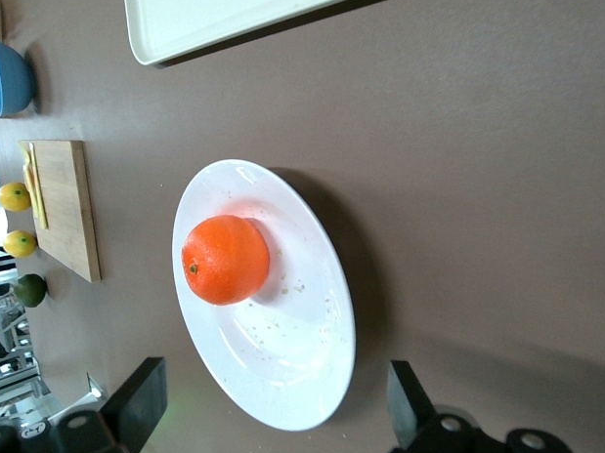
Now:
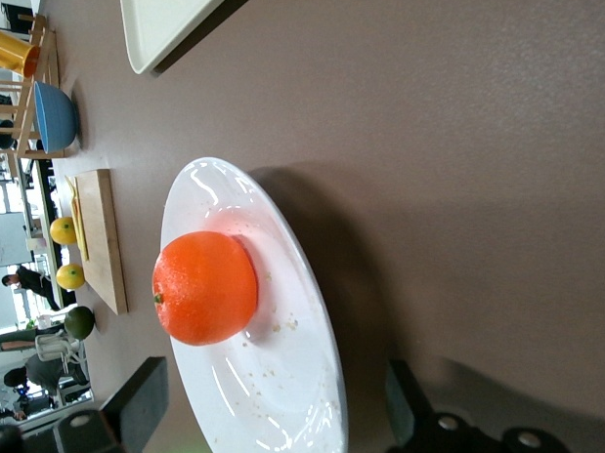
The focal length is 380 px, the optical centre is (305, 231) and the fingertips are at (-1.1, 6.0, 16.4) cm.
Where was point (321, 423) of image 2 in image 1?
[322, 359]
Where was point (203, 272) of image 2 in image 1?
[233, 249]
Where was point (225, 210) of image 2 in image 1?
[243, 198]
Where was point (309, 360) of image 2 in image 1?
[312, 313]
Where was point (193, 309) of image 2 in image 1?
[226, 277]
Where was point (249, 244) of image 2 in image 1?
[261, 226]
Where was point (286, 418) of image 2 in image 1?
[288, 358]
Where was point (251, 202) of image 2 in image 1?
[276, 197]
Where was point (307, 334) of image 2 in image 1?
[313, 295]
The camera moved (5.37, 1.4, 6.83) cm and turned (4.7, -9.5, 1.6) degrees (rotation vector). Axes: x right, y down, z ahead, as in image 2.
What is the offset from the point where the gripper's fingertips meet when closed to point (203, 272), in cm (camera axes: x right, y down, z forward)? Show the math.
Match in image 1: (233, 249)
Lens distortion: small
With the camera's turn undone = (233, 249) rotated by (-4.7, 9.5, -1.6) degrees = (298, 281)
Disparity in x = 298 - 203 = 95 px
Pixels from centre = 298 - 305 = -7 px
Depth = (focal length * move right - pixels from centre * move ahead) / disparity = (380 * 5.37 - (-7) * 6.83) / 95 = (2040.6 - (-47.81)) / 95 = 2088.41 / 95 = 22.0 cm
Right of the camera = (x - centre x) * depth / focal length = (203 - 305) * 22.0 / 380 = -5.9 cm
Down from the camera = (y - centre y) * depth / focal length = (272 - 231) * 22.0 / 380 = 2.4 cm
Offset = (right, down, depth) - fingertips = (-5.9, 2.4, 22.0) - (-1.1, 6.0, 16.4) = (-4.8, -3.6, 5.6) cm
Would the fingertips close on that exact spot? no
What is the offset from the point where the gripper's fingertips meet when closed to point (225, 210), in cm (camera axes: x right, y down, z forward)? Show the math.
Match in image 1: (243, 198)
Lens distortion: small
With the camera's turn undone = (243, 198) rotated by (-4.7, 9.5, -1.6) degrees = (306, 230)
Disparity in x = 306 - 225 = 81 px
Pixels from centre = 306 - 305 = 1 px
Depth = (focal length * move right - pixels from centre * move ahead) / disparity = (380 * 5.37 - 1 * 6.83) / 81 = (2040.6 - 6.83) / 81 = 2033.77 / 81 = 25.1 cm
Right of the camera = (x - centre x) * depth / focal length = (225 - 305) * 25.1 / 380 = -5.3 cm
Down from the camera = (y - centre y) * depth / focal length = (210 - 231) * 25.1 / 380 = -1.4 cm
Offset = (right, down, depth) - fingertips = (-5.3, -1.4, 25.1) - (-1.1, 6.0, 16.4) = (-4.2, -7.4, 8.7) cm
Would the fingertips close on that exact spot? no
